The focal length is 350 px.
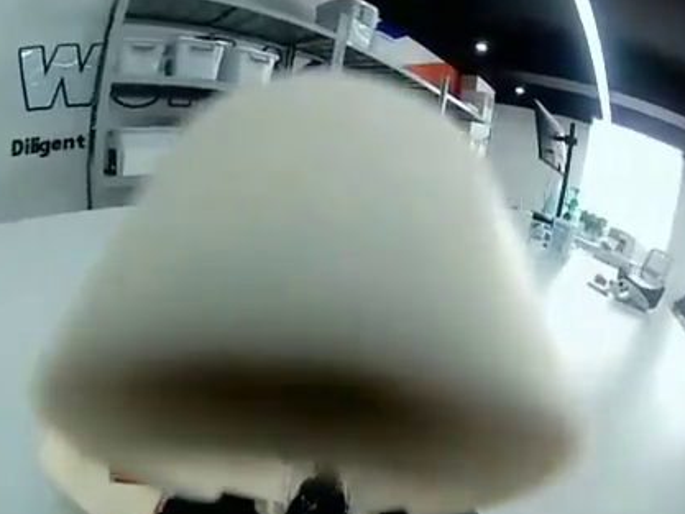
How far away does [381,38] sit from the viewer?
2.479 meters

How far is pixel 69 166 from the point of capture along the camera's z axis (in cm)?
164.7

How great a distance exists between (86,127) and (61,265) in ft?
6.540

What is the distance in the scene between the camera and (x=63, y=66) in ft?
4.468

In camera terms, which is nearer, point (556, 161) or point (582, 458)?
point (582, 458)

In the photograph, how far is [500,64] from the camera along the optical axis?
4.173 metres

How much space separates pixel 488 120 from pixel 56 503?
5094 millimetres

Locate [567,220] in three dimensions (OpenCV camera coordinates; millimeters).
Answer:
(758, -146, 988)

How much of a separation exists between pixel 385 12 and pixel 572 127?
2520 millimetres

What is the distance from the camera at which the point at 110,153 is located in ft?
5.365

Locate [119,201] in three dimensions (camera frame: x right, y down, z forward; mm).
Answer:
(-1407, -404, 1868)

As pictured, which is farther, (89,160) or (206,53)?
(89,160)

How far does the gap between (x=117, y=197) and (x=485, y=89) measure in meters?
4.787

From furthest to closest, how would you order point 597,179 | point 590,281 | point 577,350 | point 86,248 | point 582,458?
point 597,179 > point 590,281 > point 86,248 > point 577,350 > point 582,458

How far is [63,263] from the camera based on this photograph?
34.6cm

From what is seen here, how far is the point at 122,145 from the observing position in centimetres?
151.7

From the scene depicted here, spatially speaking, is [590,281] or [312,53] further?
[312,53]

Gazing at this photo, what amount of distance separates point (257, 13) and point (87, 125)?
1258 millimetres

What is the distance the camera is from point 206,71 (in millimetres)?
1586

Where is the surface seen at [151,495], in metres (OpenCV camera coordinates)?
(-0.085, 0.105, 0.110)

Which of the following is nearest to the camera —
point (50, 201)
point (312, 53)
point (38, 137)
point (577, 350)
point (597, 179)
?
point (577, 350)

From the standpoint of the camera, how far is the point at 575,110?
4060 mm

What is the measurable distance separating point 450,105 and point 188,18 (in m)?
2.987
